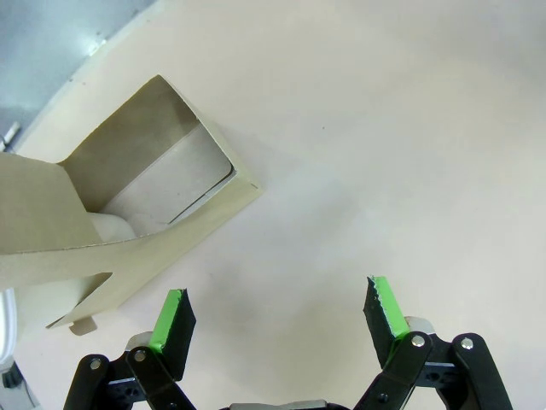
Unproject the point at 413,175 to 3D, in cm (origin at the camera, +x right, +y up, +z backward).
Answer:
(11.2, 2.7, -22.9)

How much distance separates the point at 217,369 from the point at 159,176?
6.88 inches

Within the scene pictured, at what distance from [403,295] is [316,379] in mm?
99

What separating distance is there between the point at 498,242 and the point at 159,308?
0.983ft

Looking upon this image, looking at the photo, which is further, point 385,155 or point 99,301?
point 385,155

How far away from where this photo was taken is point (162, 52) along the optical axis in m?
0.27

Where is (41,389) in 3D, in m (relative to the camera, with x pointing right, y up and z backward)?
(-0.297, -0.230, -0.266)

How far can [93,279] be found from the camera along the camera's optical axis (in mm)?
169

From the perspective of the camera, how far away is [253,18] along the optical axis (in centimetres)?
25.8

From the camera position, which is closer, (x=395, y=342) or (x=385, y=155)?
(x=395, y=342)

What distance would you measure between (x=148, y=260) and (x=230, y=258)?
68 mm

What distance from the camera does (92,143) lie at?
7.27 inches

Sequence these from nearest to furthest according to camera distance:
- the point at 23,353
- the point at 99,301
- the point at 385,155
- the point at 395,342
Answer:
the point at 395,342 → the point at 99,301 → the point at 385,155 → the point at 23,353

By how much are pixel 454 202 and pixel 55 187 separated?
11.37 inches

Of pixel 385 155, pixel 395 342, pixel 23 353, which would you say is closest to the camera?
pixel 395 342

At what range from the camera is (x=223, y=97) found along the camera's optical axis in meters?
0.26

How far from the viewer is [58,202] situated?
0.489 feet

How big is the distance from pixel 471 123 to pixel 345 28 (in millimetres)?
142

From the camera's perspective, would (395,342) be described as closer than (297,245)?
Yes

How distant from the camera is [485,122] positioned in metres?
0.22

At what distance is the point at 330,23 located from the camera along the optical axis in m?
0.25

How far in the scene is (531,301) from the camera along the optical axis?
0.668ft

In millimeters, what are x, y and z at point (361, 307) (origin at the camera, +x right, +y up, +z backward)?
(69, -77, -228)
